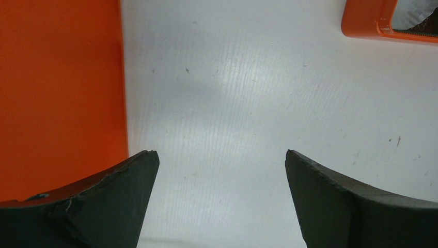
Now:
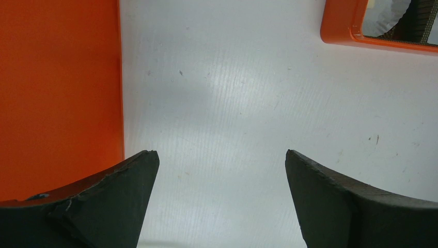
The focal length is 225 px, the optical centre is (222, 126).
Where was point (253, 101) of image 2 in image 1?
[265, 100]
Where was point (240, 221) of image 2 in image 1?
[248, 223]
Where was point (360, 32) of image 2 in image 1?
[389, 26]
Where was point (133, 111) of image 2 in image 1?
[137, 111]
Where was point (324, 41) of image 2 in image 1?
[345, 35]
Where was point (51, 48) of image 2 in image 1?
[50, 45]
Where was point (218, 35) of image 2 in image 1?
[228, 29]
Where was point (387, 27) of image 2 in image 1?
[420, 18]
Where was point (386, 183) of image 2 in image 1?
[404, 186]
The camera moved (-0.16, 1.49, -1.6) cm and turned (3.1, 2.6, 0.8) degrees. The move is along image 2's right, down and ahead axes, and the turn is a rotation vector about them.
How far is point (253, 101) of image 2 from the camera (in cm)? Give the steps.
Same point in image 1: (265, 100)
Lens distortion: small
With the camera's turn undone = (265, 100) rotated by (-3.1, -2.6, -0.8) degrees = (254, 112)
Shift in y = 112 - 101 = 11 px
Pixels from centre = 112 - 126 = -14 px
Depth = (focal length × move down - pixels from centre × move ahead) / shift = (225 × 1.49 - (-14) × (-1.6)) / 11 = (335.25 - 22.4) / 11 = 312.85 / 11 = 28.4 cm
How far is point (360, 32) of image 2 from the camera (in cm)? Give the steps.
Same point in image 1: (389, 26)
Lens distortion: small
With the camera's turn undone = (389, 26) rotated by (-3.1, -2.6, -0.8) degrees = (369, 41)
Shift in x = 369 - 360 = 9 px, too small to triangulate
Estimated depth ≈ 21.9 cm
